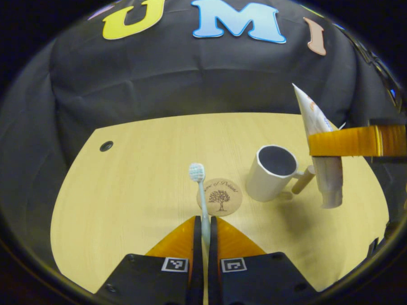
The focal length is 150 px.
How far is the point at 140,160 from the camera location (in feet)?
1.163

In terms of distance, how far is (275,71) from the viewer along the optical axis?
0.492 m

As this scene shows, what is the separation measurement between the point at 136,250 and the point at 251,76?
2.477 ft

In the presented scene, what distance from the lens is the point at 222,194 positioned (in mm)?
273

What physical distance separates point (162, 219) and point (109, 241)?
5.28 inches

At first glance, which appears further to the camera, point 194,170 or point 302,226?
point 302,226

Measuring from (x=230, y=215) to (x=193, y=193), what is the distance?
91 millimetres

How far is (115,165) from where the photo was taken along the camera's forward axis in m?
0.342

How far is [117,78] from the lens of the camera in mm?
496

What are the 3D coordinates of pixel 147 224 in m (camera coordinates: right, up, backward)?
(-0.109, -0.155, -0.225)

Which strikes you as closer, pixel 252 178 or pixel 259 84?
pixel 252 178

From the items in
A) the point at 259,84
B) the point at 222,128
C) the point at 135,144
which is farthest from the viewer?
the point at 259,84

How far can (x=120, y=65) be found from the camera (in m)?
0.449

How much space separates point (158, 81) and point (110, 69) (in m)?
0.270

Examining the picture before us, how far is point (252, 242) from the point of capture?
0.085 metres

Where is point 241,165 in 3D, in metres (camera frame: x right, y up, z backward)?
(0.092, -0.034, -0.339)

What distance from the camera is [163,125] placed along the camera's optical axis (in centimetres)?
48.3
